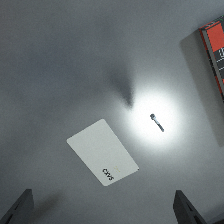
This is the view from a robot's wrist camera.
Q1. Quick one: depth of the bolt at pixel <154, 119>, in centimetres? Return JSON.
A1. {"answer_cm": 21.8}

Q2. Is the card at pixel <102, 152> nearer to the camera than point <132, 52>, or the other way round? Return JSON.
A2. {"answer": "point <132, 52>"}

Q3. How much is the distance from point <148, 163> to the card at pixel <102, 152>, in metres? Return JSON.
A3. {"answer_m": 0.060}

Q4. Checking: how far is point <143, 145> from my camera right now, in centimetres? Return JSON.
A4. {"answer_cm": 23.7}

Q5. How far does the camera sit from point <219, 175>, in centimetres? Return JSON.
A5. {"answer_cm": 25.7}

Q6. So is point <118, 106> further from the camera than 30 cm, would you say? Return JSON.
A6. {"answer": false}

